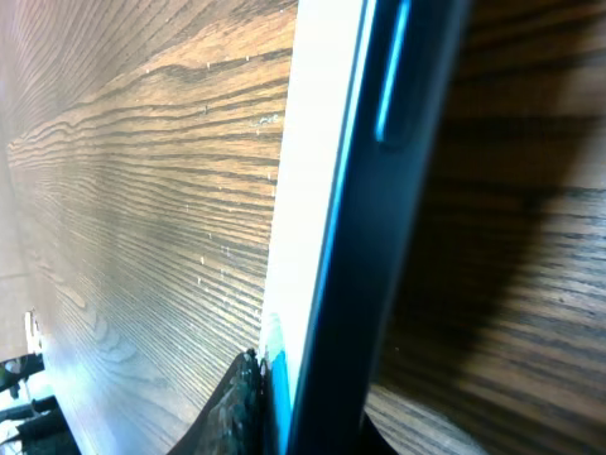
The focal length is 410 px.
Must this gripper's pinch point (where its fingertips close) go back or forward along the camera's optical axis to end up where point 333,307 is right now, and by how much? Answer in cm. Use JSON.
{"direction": "back", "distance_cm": 4.4}

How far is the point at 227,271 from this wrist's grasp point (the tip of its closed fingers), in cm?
6.6

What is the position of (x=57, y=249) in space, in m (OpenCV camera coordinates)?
(-0.264, 0.024, 0.432)

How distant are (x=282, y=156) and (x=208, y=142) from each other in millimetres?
52

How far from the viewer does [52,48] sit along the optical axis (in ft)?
1.024

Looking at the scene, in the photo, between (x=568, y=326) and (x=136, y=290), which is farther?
(x=136, y=290)

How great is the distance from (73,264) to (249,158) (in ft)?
1.052

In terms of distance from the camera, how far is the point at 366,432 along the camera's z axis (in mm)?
60

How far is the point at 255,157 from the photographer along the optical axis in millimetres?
128

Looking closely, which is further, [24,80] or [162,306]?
[24,80]

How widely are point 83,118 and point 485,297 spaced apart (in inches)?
11.05

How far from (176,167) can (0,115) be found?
2.292 feet

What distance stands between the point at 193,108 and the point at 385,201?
124 mm

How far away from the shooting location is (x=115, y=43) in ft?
0.672

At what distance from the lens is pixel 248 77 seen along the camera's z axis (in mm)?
125

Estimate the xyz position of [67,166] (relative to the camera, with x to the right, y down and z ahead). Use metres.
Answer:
(-0.195, -0.051, 0.332)

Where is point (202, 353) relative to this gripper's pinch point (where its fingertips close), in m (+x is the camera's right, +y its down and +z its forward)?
(-0.043, 0.022, 0.087)

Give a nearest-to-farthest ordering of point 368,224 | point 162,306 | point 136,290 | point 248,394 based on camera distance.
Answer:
point 368,224, point 248,394, point 162,306, point 136,290

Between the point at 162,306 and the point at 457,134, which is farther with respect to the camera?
the point at 162,306

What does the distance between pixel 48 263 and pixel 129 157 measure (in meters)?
0.369

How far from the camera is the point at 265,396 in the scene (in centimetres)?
8.1

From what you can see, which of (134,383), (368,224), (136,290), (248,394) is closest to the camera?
(368,224)

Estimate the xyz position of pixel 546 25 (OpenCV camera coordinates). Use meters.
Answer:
(0.038, -0.031, 0.064)

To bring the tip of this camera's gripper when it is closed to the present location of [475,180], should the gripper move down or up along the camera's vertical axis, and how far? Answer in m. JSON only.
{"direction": "up", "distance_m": 0.043}

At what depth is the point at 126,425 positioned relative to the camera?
0.318m

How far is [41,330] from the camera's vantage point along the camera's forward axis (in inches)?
27.48

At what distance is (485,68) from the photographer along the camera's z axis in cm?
7.1
